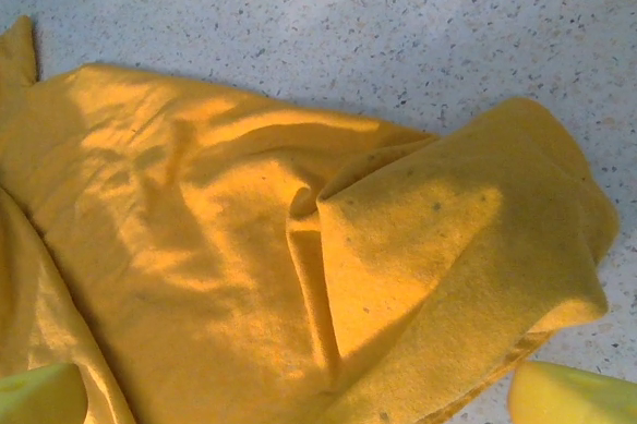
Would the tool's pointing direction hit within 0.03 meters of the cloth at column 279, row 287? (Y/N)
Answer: N
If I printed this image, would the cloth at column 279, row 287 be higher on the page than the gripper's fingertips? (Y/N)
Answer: Y
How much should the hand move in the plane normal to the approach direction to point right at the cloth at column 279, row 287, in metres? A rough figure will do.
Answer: 0.01 meters to the left and 0.06 meters down
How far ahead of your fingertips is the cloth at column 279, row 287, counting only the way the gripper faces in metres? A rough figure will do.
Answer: approx. 0.13 meters
